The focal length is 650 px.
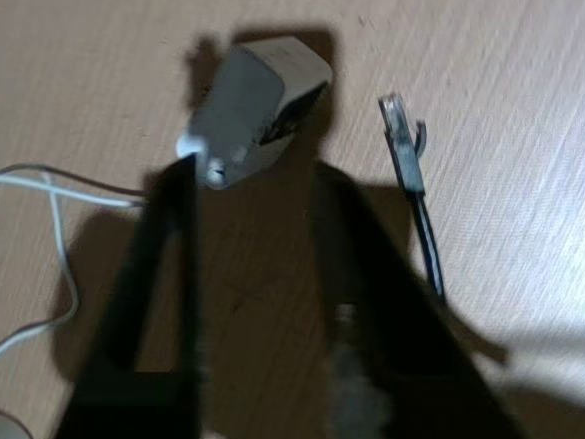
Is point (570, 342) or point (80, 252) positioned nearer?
point (570, 342)

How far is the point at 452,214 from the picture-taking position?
28.9cm

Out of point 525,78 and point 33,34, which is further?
point 33,34

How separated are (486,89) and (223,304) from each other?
0.152 meters

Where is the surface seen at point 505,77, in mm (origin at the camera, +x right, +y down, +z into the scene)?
(86, -59, 282)

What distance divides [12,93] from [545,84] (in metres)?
0.269

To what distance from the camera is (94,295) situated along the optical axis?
339 millimetres

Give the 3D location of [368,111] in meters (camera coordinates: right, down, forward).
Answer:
(0.033, -0.048, 0.296)

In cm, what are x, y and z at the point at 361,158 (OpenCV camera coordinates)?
(2.9, -2.7, 29.7)

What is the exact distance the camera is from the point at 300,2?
30.4cm

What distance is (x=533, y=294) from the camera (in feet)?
0.922

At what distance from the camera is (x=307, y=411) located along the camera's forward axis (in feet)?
1.004

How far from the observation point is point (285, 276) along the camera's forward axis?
308 mm

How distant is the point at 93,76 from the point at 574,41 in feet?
0.737

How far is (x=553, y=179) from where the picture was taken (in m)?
0.277

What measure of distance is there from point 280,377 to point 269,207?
8.0 cm

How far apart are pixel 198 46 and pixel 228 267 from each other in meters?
0.110

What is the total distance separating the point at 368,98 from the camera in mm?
296

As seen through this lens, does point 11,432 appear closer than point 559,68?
No

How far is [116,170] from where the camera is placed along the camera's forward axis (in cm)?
33.2

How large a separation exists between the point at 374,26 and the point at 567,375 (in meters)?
0.166
